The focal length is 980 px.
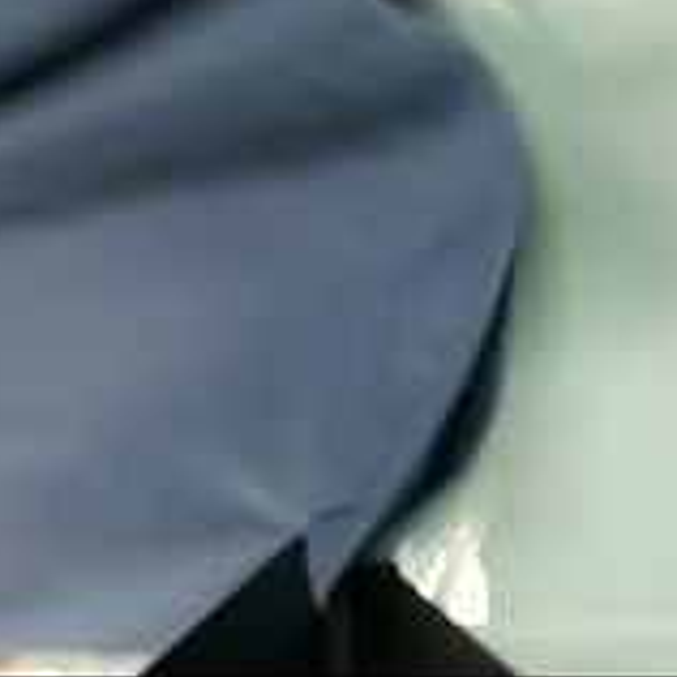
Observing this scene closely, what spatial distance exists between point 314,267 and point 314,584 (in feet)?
0.218

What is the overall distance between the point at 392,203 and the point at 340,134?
0.054ft

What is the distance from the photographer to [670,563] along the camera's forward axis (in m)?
0.200

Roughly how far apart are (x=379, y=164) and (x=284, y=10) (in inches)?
1.29

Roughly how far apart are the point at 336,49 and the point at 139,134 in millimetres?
49

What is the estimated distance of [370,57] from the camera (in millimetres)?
180

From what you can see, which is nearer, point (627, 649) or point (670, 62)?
point (670, 62)

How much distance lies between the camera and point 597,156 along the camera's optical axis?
0.169 metres

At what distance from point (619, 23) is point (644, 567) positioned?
4.30 inches

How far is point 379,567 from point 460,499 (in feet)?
0.155

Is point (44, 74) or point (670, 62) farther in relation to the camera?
point (44, 74)

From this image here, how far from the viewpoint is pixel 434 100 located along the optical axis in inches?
7.03

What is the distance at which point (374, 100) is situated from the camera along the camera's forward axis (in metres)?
0.184

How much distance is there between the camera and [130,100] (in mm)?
201

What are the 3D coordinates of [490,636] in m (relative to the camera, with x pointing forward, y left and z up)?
(0.233, -0.036, -0.071)

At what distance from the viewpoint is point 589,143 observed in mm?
168

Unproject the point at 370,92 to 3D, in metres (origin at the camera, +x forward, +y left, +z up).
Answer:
(0.183, -0.006, 0.046)

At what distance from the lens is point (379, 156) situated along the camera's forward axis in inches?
7.41

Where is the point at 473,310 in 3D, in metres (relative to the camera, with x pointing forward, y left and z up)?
(0.194, -0.026, 0.005)

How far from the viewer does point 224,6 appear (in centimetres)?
18.4
